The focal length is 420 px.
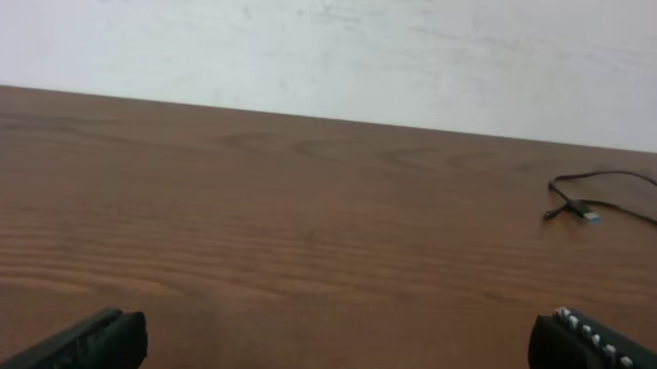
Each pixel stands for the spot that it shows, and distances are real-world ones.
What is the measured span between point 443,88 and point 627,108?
299mm

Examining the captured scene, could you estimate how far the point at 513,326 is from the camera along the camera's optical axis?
322 millimetres

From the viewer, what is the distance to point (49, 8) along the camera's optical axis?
488 millimetres

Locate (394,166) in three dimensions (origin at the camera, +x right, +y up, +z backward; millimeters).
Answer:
(80, 22, -509)

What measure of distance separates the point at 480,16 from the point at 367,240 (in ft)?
1.137

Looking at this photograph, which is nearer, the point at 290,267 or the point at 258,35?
the point at 290,267

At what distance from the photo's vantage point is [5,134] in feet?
1.462

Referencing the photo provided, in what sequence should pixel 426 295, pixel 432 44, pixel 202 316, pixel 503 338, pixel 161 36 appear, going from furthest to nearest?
pixel 432 44 > pixel 161 36 > pixel 426 295 > pixel 503 338 > pixel 202 316

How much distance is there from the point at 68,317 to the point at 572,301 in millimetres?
388

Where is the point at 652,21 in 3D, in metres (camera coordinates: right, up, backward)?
(0.443, 0.223, -0.555)

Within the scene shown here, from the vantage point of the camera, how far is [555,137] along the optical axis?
637mm

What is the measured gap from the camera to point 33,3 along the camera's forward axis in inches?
19.09

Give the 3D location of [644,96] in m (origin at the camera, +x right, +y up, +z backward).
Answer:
(0.477, 0.133, -0.613)

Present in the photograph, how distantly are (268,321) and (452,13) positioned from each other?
0.442 metres

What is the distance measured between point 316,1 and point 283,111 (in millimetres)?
148

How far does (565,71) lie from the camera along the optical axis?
1.911 feet

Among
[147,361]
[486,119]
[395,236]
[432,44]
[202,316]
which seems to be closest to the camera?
[147,361]

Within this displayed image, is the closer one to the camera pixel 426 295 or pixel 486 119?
pixel 426 295

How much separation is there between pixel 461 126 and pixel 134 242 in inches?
18.28

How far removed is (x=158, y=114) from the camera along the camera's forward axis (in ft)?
1.740

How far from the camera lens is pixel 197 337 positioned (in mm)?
276

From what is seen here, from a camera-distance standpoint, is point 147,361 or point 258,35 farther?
point 258,35

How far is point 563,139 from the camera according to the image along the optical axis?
64.0 cm
